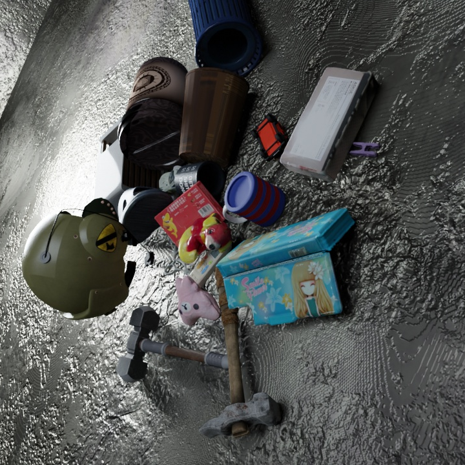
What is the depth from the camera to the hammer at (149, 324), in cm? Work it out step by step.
Edge pixels: (116, 369), (227, 355)
Physical size across the view ≈ 20.5 cm
Size in the image = sqrt((227 - 116)^2 + (369 - 355)^2) = 112 px
Focal length ≈ 590 px
Distance from the camera = focal length * physical size / size in the image = 590 * 20.5 / 112 = 108.0 cm
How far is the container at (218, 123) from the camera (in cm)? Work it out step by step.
Edge pixels: (219, 68), (207, 160)
Physical size across the view ≈ 18.6 cm
Size in the image = sqrt((219 - 207)^2 + (160 - 68)^2) = 93 px
Distance from the camera = focal length * physical size / size in the image = 590 * 18.6 / 93 = 118.0 cm
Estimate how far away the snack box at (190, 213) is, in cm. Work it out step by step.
Edge pixels: (168, 235), (215, 198)
Physical size across the view ≈ 11.8 cm
Size in the image = sqrt((215 - 168)^2 + (235 - 198)^2) = 60 px
Distance from the camera = focal length * physical size / size in the image = 590 * 11.8 / 60 = 116.0 cm
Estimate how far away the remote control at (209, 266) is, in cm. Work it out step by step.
Edge pixels: (230, 242), (198, 285)
Physical size across the view ≈ 10.2 cm
Size in the image = sqrt((230 - 198)^2 + (285 - 242)^2) = 54 px
Distance from the camera = focal length * physical size / size in the image = 590 * 10.2 / 54 = 111.4 cm
